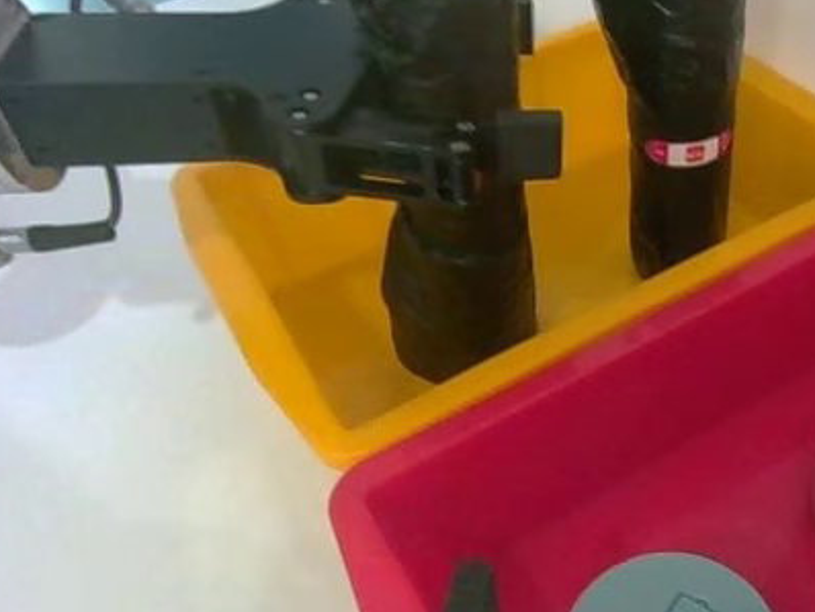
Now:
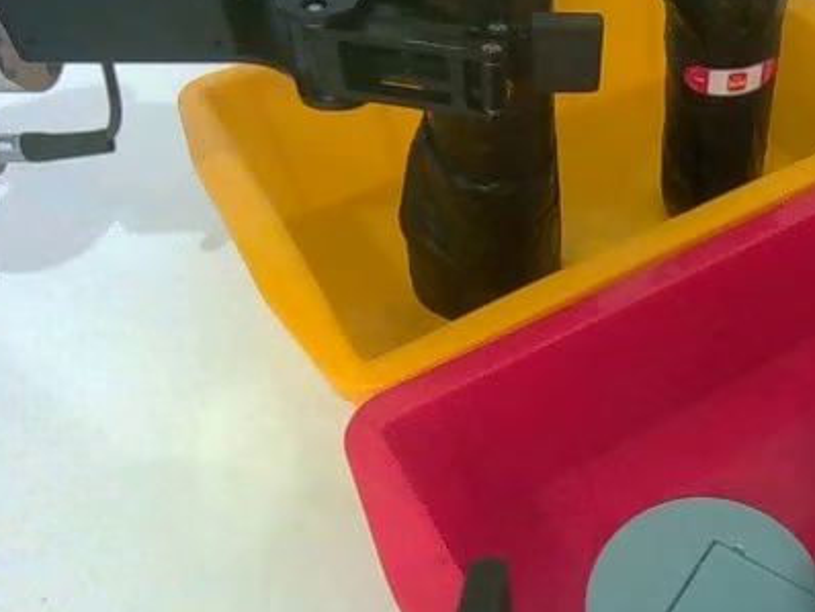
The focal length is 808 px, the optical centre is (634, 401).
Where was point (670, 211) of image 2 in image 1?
[640, 273]
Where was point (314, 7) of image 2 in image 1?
[298, 114]
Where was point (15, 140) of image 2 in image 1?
[22, 232]
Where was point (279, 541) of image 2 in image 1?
[269, 600]
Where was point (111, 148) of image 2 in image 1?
[111, 236]
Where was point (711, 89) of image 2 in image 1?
[671, 160]
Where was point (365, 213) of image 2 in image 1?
[350, 281]
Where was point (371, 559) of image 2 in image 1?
out of view
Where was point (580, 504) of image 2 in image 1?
[556, 557]
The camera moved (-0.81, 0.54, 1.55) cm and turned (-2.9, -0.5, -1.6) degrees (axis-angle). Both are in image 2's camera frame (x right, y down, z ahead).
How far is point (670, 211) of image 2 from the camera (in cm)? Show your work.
In image 1: (640, 273)
Lens distortion: small
Without the rotation = (640, 273) rotated by (2.9, 0.5, 1.6) degrees = (651, 231)
Disparity in y = 231 − 211 = 20 px
Pixels from centre = 231 − 401 = -170 px
Depth = (focal length × move down − pixels from centre × move ahead) / disparity = (808 × 0.54 − (-170) × 1.55) / 20 = (436.32 − (-263.5)) / 20 = 699.82 / 20 = 35.0 cm
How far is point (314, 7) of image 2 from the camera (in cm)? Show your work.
In image 1: (298, 114)
Lens distortion: small
Without the rotation = (298, 114) rotated by (2.9, 0.5, 1.6) degrees = (309, 59)
Disparity in y = 59 − 7 = 52 px
Pixels from centre = 59 − 401 = -342 px
Depth = (focal length × move down − pixels from centre × move ahead) / disparity = (808 × 0.54 − (-342) × 1.55) / 52 = (436.32 − (-530.1)) / 52 = 966.42 / 52 = 18.6 cm
